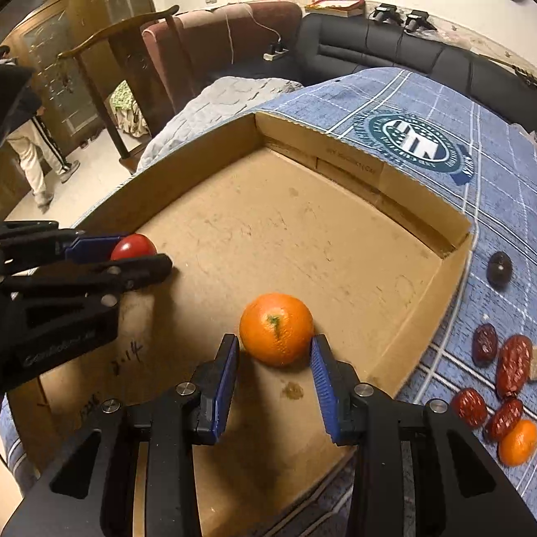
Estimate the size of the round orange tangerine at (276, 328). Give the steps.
True size ~ 3.4 cm
Opposite edges: (240, 317), (310, 340)
Apparent size = sqrt((310 - 240)**2 + (340 - 317)**2) = 74 px
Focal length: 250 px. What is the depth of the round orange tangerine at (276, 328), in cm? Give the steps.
Depth = focal length * true size / apparent size = 250 * 3.4 / 74 = 11.5 cm
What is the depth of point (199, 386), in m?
0.078
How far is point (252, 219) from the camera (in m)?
0.174
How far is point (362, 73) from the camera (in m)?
0.325
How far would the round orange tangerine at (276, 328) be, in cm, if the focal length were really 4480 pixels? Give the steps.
Depth = focal length * true size / apparent size = 4480 * 3.4 / 74 = 205.8 cm
